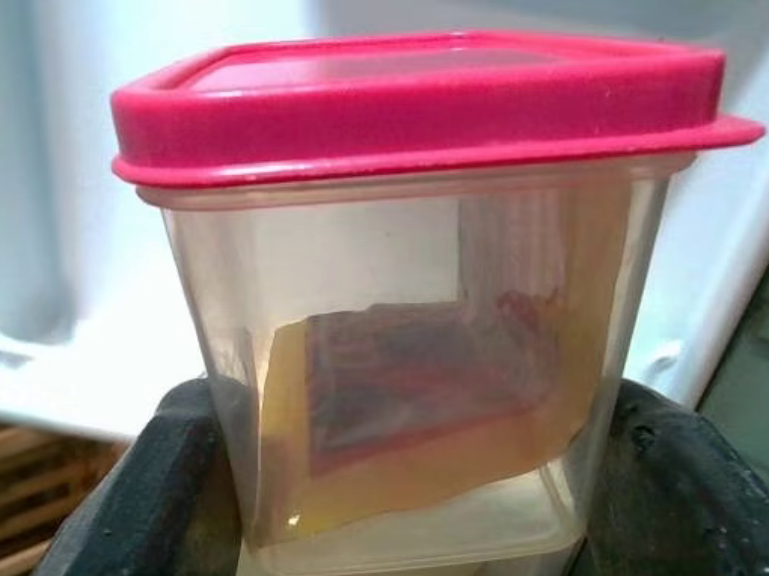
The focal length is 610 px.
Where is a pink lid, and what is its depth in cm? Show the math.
Position in the image: (350, 106)
Edges: (116, 125), (720, 78)
Size in the image = sqrt((720 - 116)^2 + (125 - 78)^2) = 606 px
Actual size: about 5.9 cm
Distance = focal length * actual size / size in the image = 610 * 5.9 / 606 = 5.9 cm
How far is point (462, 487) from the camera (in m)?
0.088
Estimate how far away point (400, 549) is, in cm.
9.2
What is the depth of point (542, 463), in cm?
8.5
